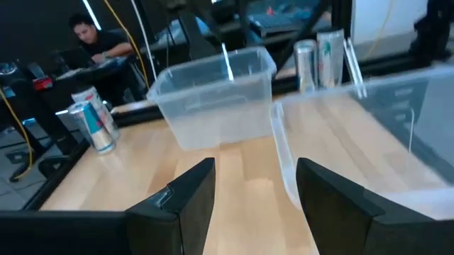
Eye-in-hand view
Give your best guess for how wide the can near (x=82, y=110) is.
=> 51 millimeters.
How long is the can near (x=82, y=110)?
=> 138 millimeters.
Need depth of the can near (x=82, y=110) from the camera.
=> 534 millimeters.
